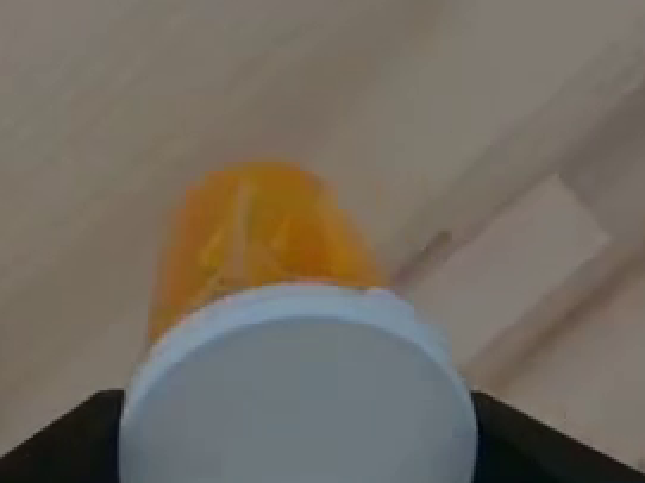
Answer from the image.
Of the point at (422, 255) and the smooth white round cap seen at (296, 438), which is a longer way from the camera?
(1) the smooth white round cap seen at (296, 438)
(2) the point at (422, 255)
(2)

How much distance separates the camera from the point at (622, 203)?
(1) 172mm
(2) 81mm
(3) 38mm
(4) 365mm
(4)

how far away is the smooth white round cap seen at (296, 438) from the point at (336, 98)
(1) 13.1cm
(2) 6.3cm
(1)

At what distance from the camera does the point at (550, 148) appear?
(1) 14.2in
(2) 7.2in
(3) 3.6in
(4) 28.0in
(1)

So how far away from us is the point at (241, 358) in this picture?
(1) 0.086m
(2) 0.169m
(1)

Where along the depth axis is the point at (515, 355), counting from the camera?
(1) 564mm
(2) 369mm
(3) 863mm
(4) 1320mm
(2)

